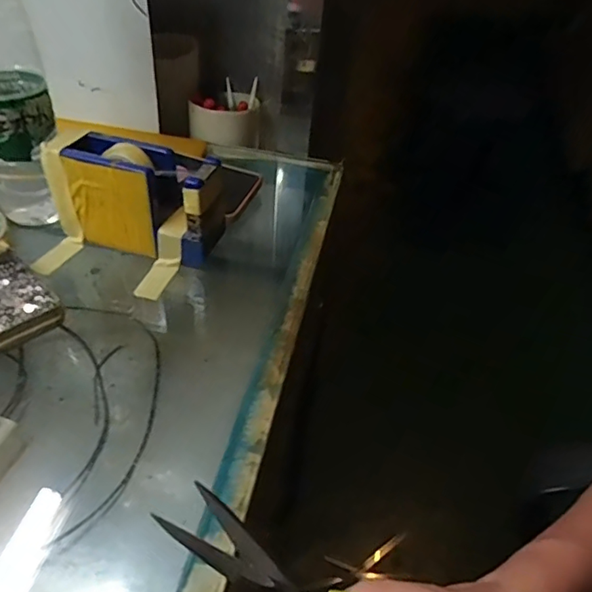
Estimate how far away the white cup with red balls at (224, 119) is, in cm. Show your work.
Opposite edges: (188, 112), (260, 112)
Real span ≈ 8.6 cm
Span in the image = 260 - 188 = 72 px
Focal length ≈ 530 px
Depth = focal length × real span / span in the image = 530 × 8.6 / 72 = 63.3 cm
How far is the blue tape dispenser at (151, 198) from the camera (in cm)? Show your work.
Opposite edges: (62, 164), (224, 202)
Real span ≈ 13.5 cm
Span in the image = √((224 - 62)² + (202 - 164)²) = 166 px
Depth = focal length × real span / span in the image = 530 × 13.5 / 166 = 43.1 cm
